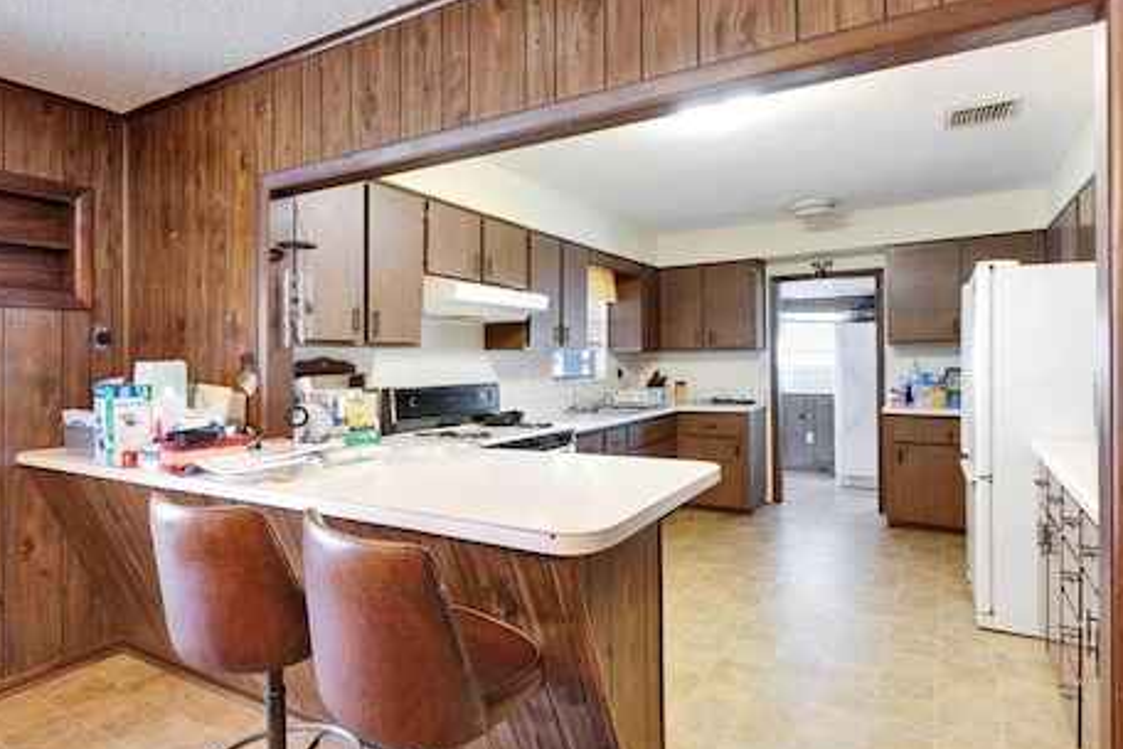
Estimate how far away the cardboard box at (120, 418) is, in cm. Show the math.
Endpoints: (123, 381), (123, 466)
Real span ≈ 29.6 cm
Apparent span = 466 - 381 = 85 px
Focal length ≈ 660 px
Depth = focal length · real span / apparent span = 660 · 29.6 / 85 = 229.8 cm
